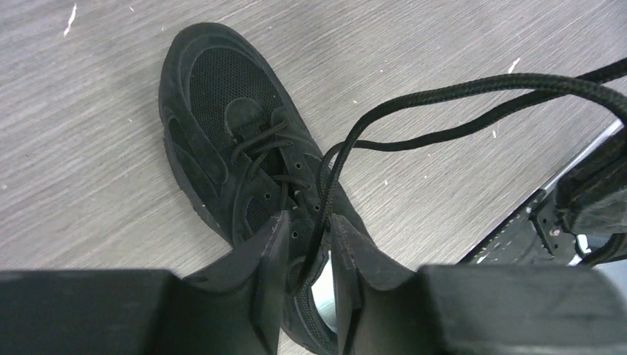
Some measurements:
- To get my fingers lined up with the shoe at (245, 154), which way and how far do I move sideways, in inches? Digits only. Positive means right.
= -1.6
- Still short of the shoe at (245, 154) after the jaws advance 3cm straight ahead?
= Yes
